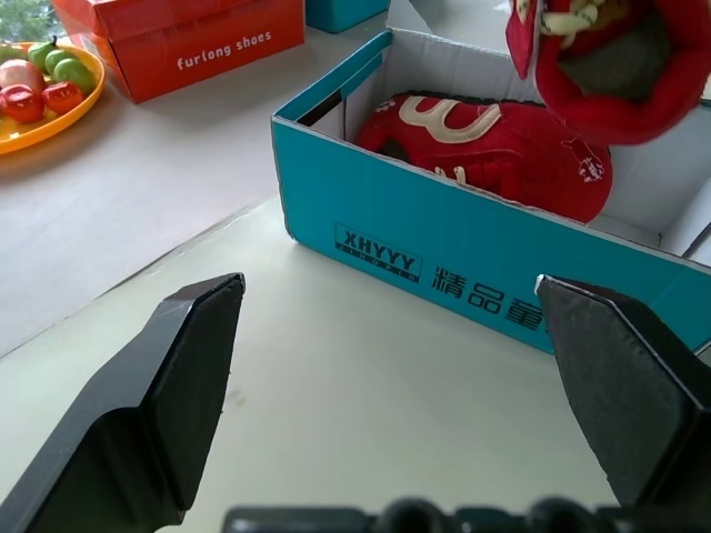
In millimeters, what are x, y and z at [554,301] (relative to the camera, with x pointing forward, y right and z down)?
(95, 43, 7)

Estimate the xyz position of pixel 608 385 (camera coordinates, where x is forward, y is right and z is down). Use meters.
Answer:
(0.076, 0.044, 0.021)

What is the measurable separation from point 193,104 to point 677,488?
42.3cm

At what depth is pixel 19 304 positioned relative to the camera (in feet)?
0.841

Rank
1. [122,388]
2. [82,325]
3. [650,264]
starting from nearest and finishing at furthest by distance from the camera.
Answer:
1. [122,388]
2. [650,264]
3. [82,325]

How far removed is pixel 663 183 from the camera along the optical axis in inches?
9.99

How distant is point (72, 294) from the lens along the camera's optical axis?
260mm

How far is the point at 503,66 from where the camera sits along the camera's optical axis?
0.258 m

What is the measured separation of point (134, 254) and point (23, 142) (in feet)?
0.525

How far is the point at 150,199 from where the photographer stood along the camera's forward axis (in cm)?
31.3

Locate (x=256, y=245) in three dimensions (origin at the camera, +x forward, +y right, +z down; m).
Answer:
(0.281, -0.064, -0.014)

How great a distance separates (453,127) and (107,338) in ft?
0.756

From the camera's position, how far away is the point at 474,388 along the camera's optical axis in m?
0.216

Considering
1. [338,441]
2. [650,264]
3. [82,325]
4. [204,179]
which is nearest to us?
[650,264]

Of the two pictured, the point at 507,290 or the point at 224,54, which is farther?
the point at 224,54

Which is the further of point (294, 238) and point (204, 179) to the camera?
point (204, 179)

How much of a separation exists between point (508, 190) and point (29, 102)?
0.373 m

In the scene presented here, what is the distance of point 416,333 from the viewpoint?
0.775ft

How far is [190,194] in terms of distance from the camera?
31.4cm

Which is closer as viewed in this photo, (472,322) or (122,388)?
(122,388)

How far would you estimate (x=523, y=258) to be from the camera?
0.615 feet

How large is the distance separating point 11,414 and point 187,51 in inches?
12.43

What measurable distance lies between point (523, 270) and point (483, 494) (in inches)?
3.86
